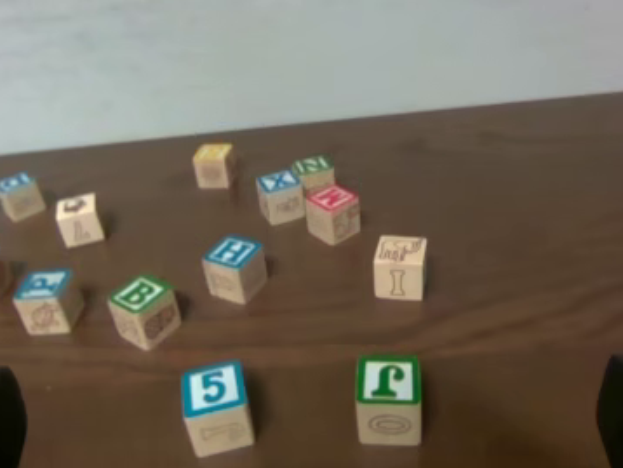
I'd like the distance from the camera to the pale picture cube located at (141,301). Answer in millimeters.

Close to 338 mm.

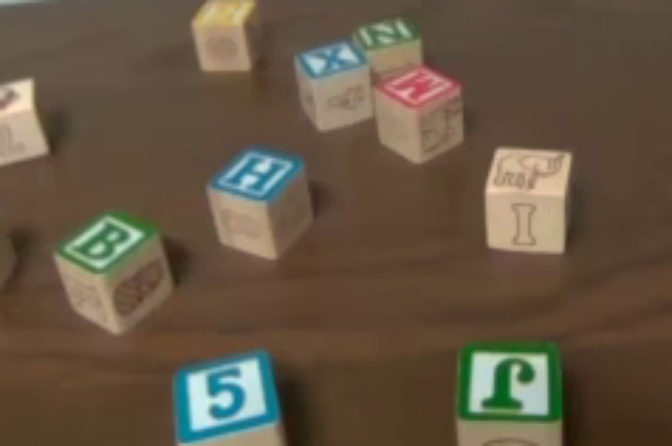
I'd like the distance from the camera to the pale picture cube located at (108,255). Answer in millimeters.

Close to 338 mm.

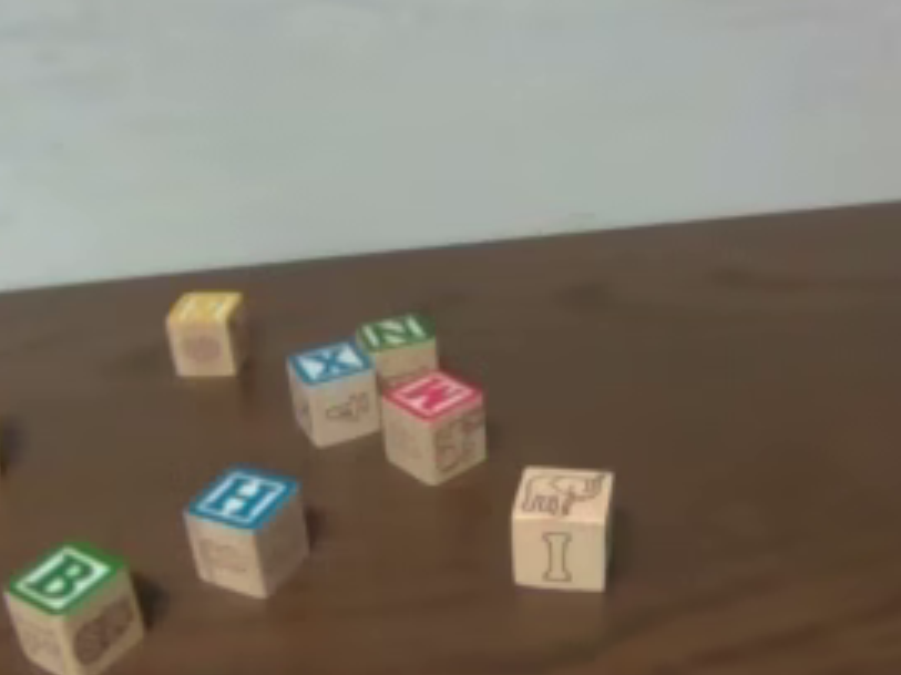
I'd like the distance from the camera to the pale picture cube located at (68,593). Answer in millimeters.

Close to 338 mm.

